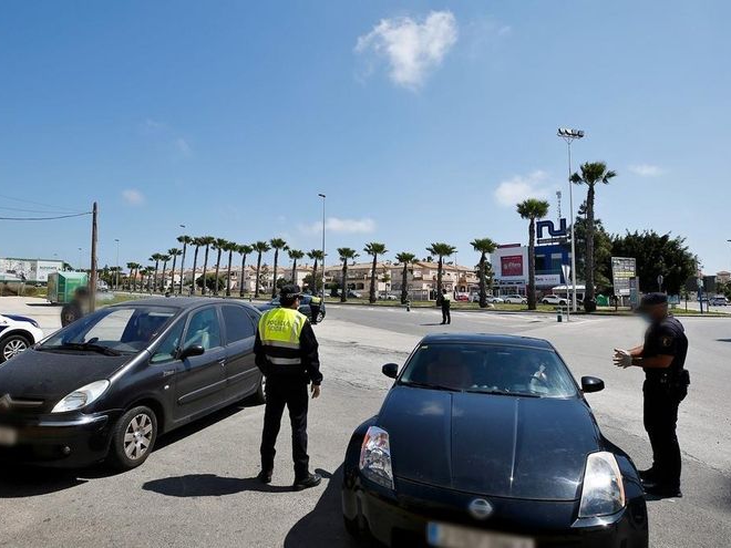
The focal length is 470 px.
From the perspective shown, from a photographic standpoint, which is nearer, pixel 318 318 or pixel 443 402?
pixel 443 402

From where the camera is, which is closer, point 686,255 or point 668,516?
point 668,516

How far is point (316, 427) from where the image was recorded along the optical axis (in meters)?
5.68

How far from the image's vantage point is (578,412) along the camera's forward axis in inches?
138

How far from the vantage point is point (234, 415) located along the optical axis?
599 centimetres

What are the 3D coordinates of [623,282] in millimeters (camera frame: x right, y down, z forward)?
(19833, 713, 37603)

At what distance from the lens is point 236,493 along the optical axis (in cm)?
377

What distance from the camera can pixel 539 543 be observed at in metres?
2.32

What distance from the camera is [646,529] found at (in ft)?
8.84

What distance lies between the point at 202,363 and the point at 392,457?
117 inches

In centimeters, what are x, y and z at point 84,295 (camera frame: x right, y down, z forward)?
(-1042, 79, 1662)

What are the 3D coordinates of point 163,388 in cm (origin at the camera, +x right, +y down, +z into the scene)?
(-199, 112, 444)

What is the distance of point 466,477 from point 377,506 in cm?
53

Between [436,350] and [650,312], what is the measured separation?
1.98 m

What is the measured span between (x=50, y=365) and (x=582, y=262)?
69.9 meters

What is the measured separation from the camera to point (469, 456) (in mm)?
2759

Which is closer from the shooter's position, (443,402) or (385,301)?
(443,402)

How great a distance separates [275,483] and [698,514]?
335 cm

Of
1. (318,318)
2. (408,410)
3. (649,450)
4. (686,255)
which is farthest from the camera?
(686,255)

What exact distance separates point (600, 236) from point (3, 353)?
6981 centimetres

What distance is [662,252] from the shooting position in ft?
189

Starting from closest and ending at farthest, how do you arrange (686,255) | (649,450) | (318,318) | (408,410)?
(408,410)
(649,450)
(318,318)
(686,255)

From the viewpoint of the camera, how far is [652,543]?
3.28 metres
